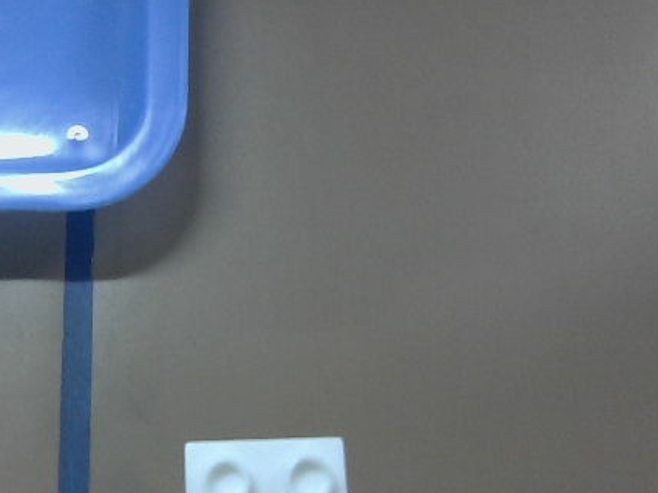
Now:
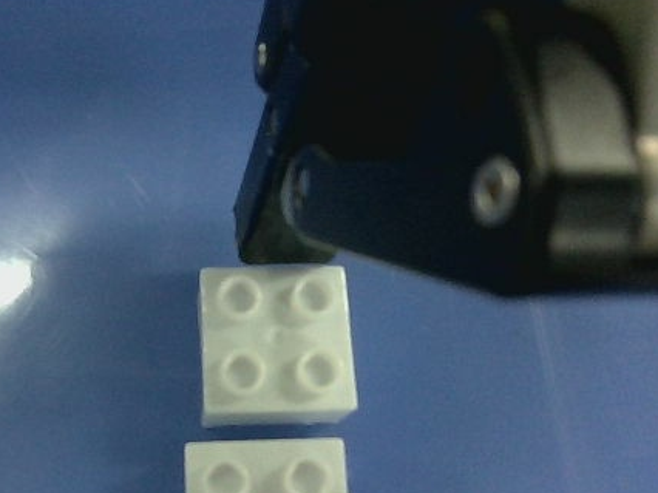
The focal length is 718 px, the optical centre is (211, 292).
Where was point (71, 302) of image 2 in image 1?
out of view
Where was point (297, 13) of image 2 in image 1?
out of view
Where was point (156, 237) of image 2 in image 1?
out of view
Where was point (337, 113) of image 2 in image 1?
out of view
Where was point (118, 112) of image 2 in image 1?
out of view
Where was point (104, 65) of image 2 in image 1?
out of view
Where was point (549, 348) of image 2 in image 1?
out of view
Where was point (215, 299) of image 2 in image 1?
out of view
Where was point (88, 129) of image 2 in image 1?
out of view
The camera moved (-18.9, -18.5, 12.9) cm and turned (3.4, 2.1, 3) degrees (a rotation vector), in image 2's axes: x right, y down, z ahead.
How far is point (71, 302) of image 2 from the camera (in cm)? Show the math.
In image 1: out of view, so can't triangulate
Depth by eye ≈ 17.5 cm
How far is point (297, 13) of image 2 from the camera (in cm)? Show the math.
In image 1: out of view, so can't triangulate
Depth by eye ≈ 9.7 cm
